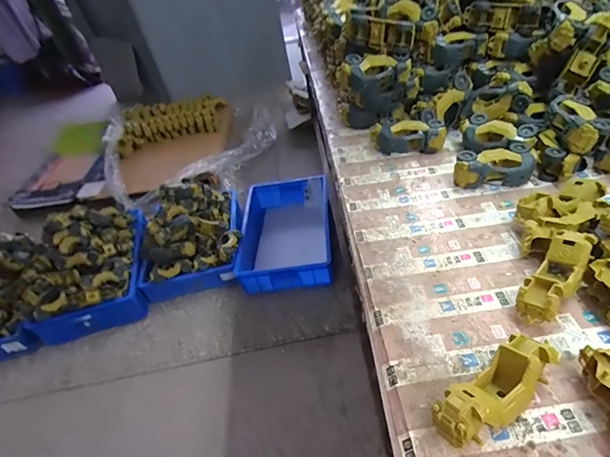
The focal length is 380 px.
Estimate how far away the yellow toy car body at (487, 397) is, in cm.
42.8
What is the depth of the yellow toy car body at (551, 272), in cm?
54.2
